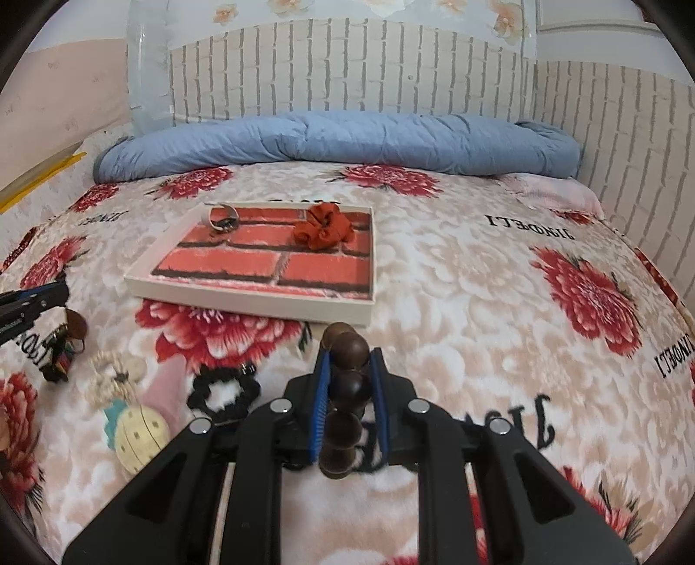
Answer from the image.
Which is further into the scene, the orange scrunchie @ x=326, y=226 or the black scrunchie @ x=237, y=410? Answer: The orange scrunchie
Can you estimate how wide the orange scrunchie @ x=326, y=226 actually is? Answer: Around 9 centimetres
